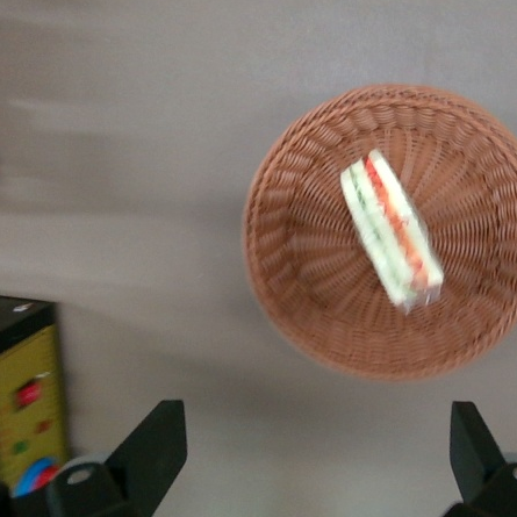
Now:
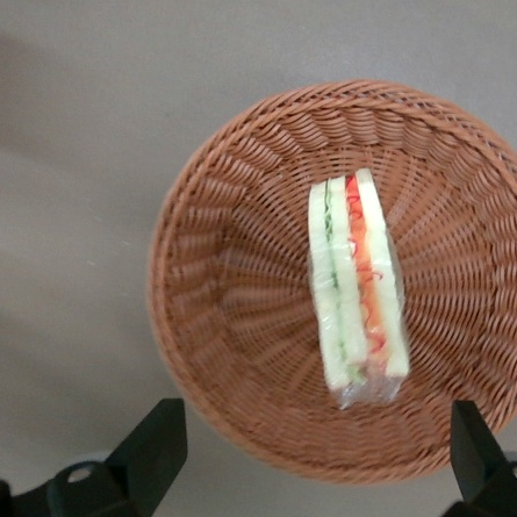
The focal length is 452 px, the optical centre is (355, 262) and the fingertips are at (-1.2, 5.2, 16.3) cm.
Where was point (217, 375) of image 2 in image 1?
[313, 327]
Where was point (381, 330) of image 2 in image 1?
[417, 257]
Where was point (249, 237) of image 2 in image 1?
[305, 223]
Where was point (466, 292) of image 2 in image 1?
[475, 216]
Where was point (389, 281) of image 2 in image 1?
[414, 224]
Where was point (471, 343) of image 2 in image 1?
[489, 253]
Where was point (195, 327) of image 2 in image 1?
[288, 298]
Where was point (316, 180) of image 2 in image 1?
[341, 168]
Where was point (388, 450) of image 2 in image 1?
[451, 347]
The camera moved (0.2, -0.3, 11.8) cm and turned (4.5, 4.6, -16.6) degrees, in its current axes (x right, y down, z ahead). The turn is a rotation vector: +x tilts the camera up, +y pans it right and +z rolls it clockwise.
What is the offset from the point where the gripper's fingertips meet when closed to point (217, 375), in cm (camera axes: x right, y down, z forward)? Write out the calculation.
Match in image 1: (313, 327)
Lens distortion: small
Without the rotation = (313, 327) rotated by (-4.5, -4.6, 16.6) degrees = (253, 344)
Shift in x = 253 - 217 = 36 px
Pixels from centre = 253 - 355 = -102 px
Depth = (focal length · move right - pixels from centre · move ahead) / shift = (452 · 0.2 - (-102) · 11.8) / 36 = (90.4 - (-1203.6)) / 36 = 1294 / 36 = 35.9 cm
Right of the camera = (x - centre x) · depth / focal length = (217 - 355) · 35.9 / 452 = -11.0 cm
Down from the camera = (y - centre y) · depth / focal length = (375 - 262) · 35.9 / 452 = 9.0 cm
From the fingertips = (right, down, depth) - fingertips = (-11.0, 9.0, 35.9) - (-1.2, 5.2, 16.3) = (-9.8, 3.8, 19.6) cm
Between the fingers? no
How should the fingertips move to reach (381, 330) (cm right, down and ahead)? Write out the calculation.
Match in image 1: (417, 257)
Lens distortion: small
Without the rotation = (417, 257) rotated by (-4.5, -4.6, 16.6) degrees = (375, 305)
Shift in y = 305 - 330 = -25 px
Pixels from centre = 305 - 262 = 43 px
Depth = (focal length · move down - pixels from centre · move ahead) / shift = (452 · (-0.3) - 43 · 11.8) / (-25) = (-135.6 - 507.4) / (-25) = -643 / (-25) = 25.7 cm
Right of the camera = (x - centre x) · depth / focal length = (381 - 355) · 25.7 / 452 = 1.5 cm
Down from the camera = (y - centre y) · depth / focal length = (330 - 262) · 25.7 / 452 = 3.9 cm
From the fingertips = (right, down, depth) - fingertips = (1.5, 3.9, 25.7) - (-1.2, 5.2, 16.3) = (2.7, -1.3, 9.4) cm
Between the fingers? no
